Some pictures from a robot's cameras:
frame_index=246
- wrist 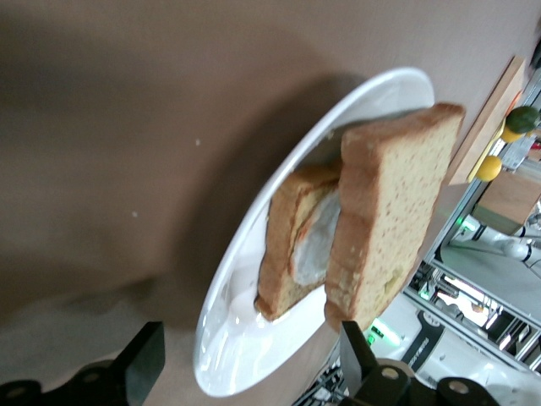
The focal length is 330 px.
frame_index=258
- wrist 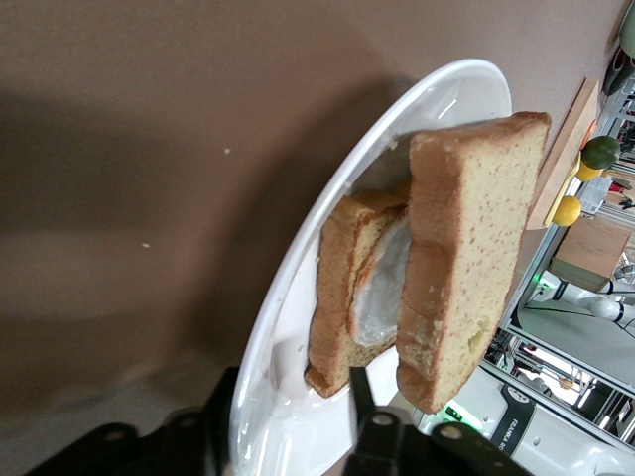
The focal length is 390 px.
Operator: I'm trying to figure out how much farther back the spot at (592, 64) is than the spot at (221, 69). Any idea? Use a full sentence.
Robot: Subtracting the depth of the spot at (221, 69) from that of the spot at (592, 64) gives 0.448 m.
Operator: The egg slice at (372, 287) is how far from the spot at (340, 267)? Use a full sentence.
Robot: Taking depth into account, the spot at (340, 267) and the egg slice at (372, 287) are 0.021 m apart.
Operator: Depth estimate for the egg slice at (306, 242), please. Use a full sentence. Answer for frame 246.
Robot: The distance between the lens and the egg slice at (306, 242) is 0.190 m.
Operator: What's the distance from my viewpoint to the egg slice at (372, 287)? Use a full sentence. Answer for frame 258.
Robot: The camera is separated from the egg slice at (372, 287) by 0.176 m.
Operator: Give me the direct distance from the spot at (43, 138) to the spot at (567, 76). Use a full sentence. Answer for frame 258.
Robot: The segment joining the spot at (43, 138) and the spot at (567, 76) has a length of 0.531 m.
